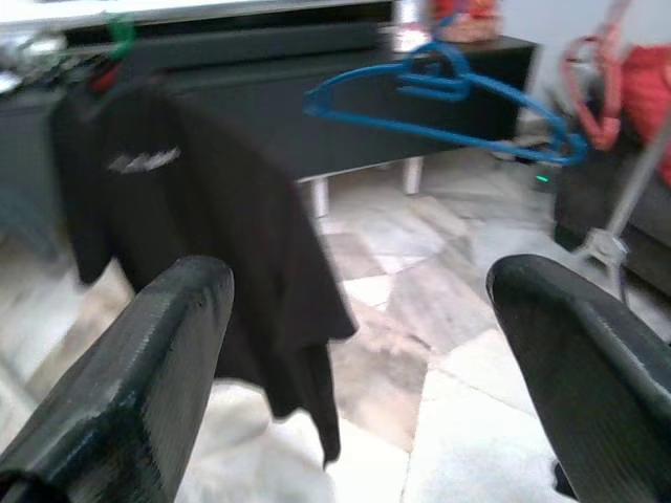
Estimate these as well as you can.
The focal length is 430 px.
Is the surface at [12, 66] set back farther from the camera than the surface at [184, 264]?
Answer: Yes.
Say the depth of the surface at [427, 329]. Report lengths in millimetres. No need to be exact.
Answer: 1150 millimeters.
What's the distance between the surface at [379, 377] and the surface at [609, 319]? Report lengths in millimetres. No need to be exact.
Answer: 1003 millimeters.
